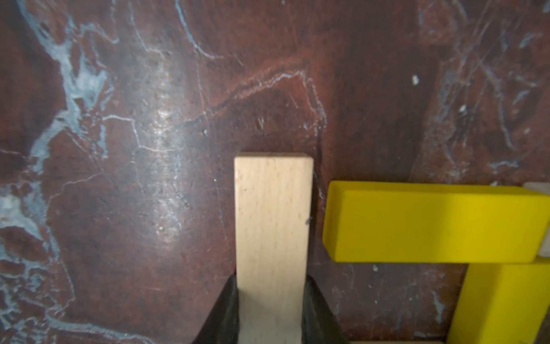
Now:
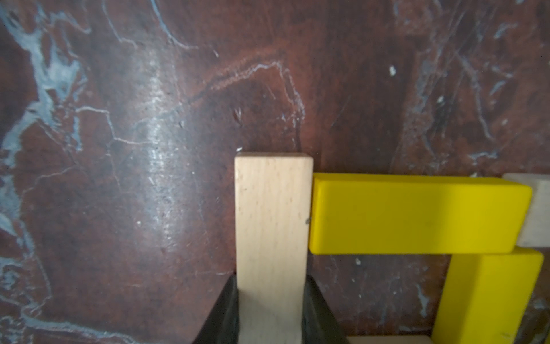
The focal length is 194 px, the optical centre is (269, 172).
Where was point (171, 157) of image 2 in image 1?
[194, 164]
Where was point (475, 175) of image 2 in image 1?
[495, 183]
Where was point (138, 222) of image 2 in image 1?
[161, 227]
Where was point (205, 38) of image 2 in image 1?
[230, 48]
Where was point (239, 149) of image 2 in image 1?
hidden
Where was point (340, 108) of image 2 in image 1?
[362, 117]
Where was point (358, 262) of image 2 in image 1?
[375, 269]
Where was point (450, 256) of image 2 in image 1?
[467, 264]
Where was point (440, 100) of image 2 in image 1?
[462, 109]
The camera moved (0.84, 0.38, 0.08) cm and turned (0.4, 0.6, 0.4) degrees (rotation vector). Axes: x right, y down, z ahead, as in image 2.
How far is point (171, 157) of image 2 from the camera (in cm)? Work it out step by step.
Match in image 1: (194, 164)
Lens distortion: small
With the camera's turn undone = (194, 164) rotated by (-0.4, -0.6, -0.4) degrees = (192, 166)
Shift in x = 192 - 171 = 21 px
Pixels from centre = 192 - 269 = -77 px
Depth = (focal length * move right - pixels from centre * move ahead) / shift = (194 * 0.84 - (-77) * 0.08) / 21 = (162.96 - (-6.16)) / 21 = 169.12 / 21 = 8.1 cm
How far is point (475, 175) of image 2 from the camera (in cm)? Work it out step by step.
Match in image 1: (495, 183)
Lens distortion: small
With the camera's turn undone = (495, 183) rotated by (-0.4, -0.6, -0.4) degrees = (490, 183)
Shift in x = 490 - 475 = 15 px
Pixels from centre = 490 - 269 = 221 px
Depth = (focal length * move right - pixels from centre * move ahead) / shift = (194 * 0.84 - 221 * 0.08) / 15 = (162.96 - 17.68) / 15 = 145.28 / 15 = 9.7 cm
